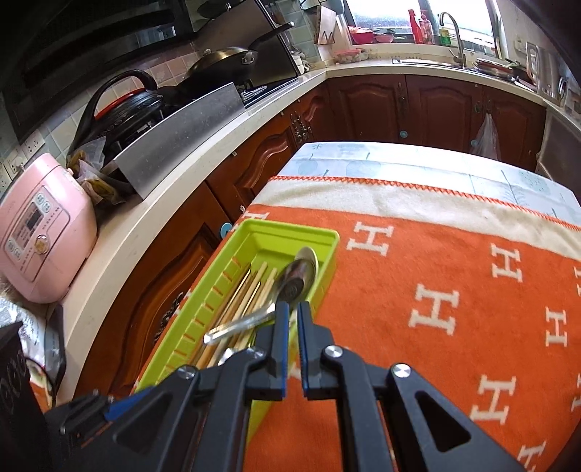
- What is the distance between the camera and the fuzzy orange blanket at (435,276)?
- It's roughly 18.8cm from the lens.
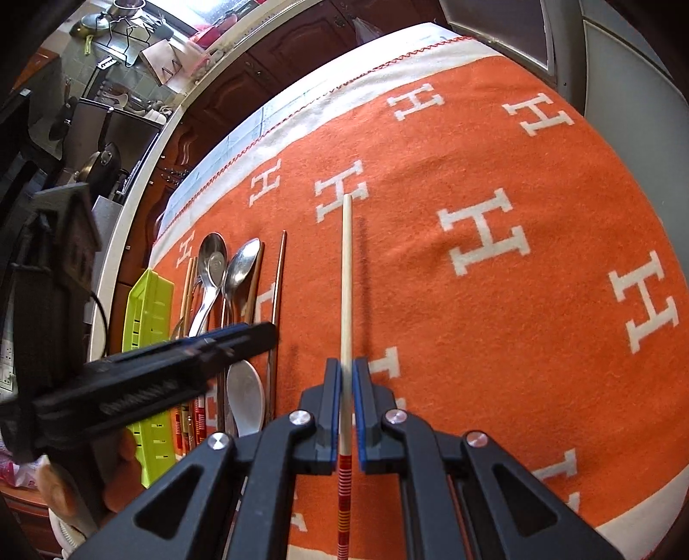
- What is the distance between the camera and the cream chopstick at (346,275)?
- It's roughly 14.4cm from the lens.
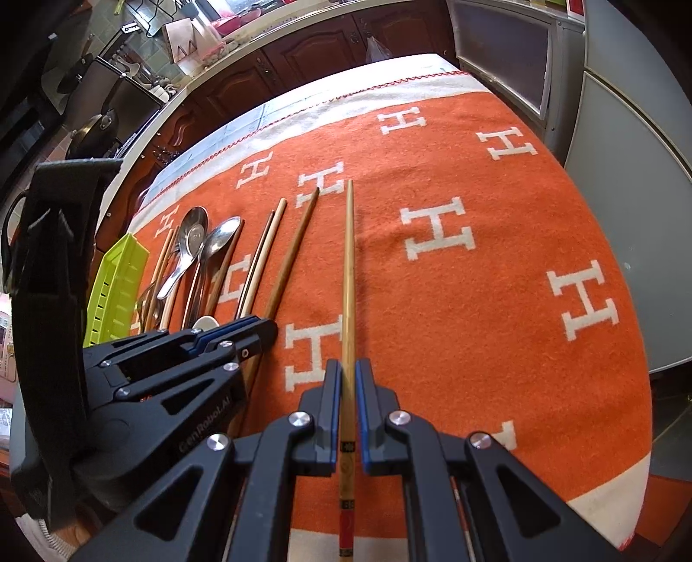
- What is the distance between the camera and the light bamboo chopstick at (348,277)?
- It's roughly 14.9cm from the lens.
